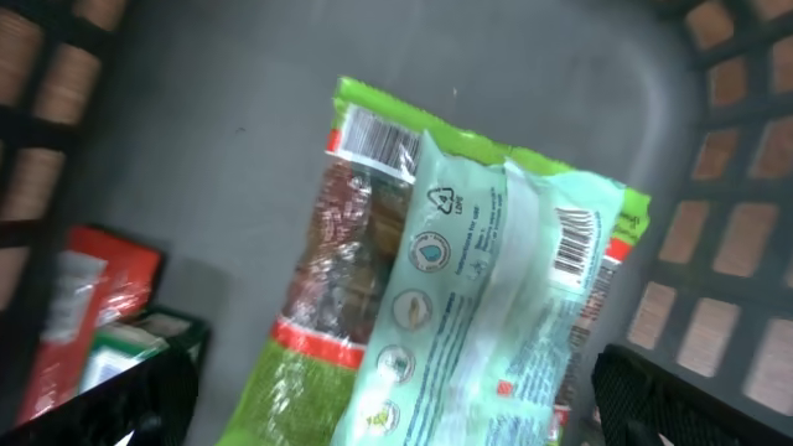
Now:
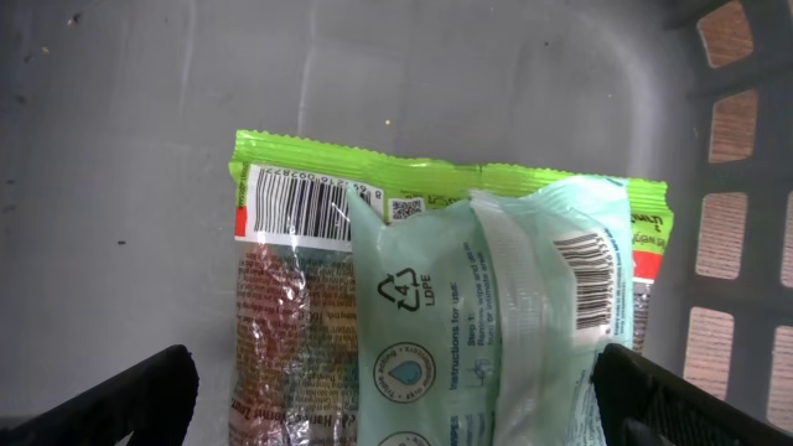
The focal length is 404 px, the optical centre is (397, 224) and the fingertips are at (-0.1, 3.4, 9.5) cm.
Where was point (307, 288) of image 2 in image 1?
[371, 198]
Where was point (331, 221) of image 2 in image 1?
[399, 156]
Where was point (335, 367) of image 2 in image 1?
[375, 261]
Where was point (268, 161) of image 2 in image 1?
[362, 104]
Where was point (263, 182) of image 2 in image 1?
[356, 117]
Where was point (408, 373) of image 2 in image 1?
[432, 252]
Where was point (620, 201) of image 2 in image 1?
[615, 198]
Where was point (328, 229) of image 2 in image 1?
[395, 161]
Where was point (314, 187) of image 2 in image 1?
[391, 130]
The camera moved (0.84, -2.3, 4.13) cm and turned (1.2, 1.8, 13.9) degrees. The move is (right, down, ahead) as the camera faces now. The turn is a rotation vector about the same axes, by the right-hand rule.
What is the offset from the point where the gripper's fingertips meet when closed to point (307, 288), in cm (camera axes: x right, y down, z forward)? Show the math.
Match in image 1: (371, 198)
Lens distortion: small
Corrected for the turn = (371, 198) rotated by (-1.2, -1.8, -13.9) degrees = (354, 215)
Parallax in y = 215 - 288 = -73 px
Pixels from centre = 215 - 224 = -9 px
Depth = (focal length * move down - pixels from centre * move ahead) / parallax = (404 * (-2.3) - (-9) * 4.13) / (-73) = (-929.2 - (-37.17)) / (-73) = -892.03 / (-73) = 12.2 cm
Right of the camera = (x - centre x) * depth / focal length = (307 - 397) * 12.2 / 404 = -2.7 cm
Down from the camera = (y - centre y) * depth / focal length = (288 - 224) * 12.2 / 404 = 1.9 cm
From the fingertips = (right, down, depth) - fingertips = (-2.7, 1.9, 12.2) - (-0.1, 3.4, 9.5) = (-2.6, -1.5, 2.7) cm
Is that point where the fingertips would close? no
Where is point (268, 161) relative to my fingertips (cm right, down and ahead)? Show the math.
Match in image 1: (362, 104)
Lens distortion: small
Corrected for the turn = (362, 104) rotated by (-1.2, -1.8, -13.9) degrees = (323, 126)
Parallax in x = 323 - 268 = 55 px
Pixels from centre = 323 - 397 = -74 px
Depth = (focal length * move right - pixels from centre * move ahead) / parallax = (404 * 0.84 - (-74) * 4.13) / 55 = (339.36 - (-305.62)) / 55 = 644.98 / 55 = 11.7 cm
Right of the camera = (x - centre x) * depth / focal length = (268 - 397) * 11.7 / 404 = -3.7 cm
Down from the camera = (y - centre y) * depth / focal length = (161 - 224) * 11.7 / 404 = -1.8 cm
From the fingertips = (right, down, depth) - fingertips = (-3.7, -1.8, 11.7) - (-0.1, 3.4, 9.5) = (-3.6, -5.2, 2.2) cm
Is that point where the fingertips would close? no
